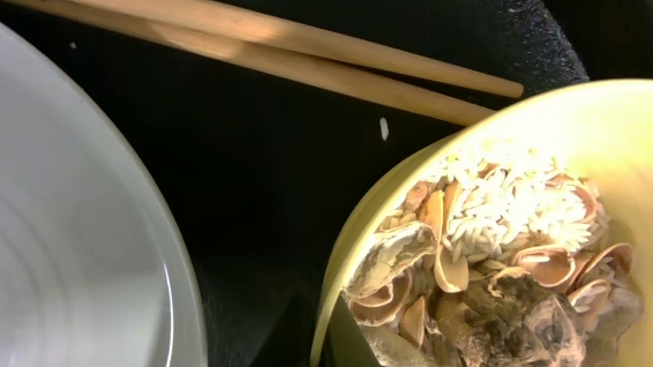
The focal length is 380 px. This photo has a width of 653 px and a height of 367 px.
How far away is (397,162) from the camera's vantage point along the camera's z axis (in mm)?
112

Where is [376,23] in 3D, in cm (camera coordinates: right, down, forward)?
(1.4, -4.5, 10.3)

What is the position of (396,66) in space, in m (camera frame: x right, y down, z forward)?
(0.019, -0.032, 0.101)

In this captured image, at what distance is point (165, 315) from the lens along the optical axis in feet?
0.350

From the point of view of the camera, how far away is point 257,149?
106 mm

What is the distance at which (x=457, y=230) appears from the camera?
0.337ft

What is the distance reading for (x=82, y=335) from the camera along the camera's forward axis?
0.107 m

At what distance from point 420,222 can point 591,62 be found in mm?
71

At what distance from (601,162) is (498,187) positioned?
1.01 inches

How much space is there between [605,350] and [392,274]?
67 millimetres

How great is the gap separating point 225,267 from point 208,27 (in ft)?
0.219

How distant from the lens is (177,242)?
98 millimetres

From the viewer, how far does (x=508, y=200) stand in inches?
4.06

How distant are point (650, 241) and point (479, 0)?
0.080m

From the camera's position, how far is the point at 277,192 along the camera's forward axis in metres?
0.109

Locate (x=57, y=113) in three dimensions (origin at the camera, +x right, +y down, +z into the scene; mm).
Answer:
(-68, -18, 91)

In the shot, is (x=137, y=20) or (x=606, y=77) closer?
(x=137, y=20)

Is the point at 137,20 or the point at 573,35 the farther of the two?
the point at 573,35

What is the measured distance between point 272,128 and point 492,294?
74 mm

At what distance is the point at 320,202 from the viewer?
0.111 m
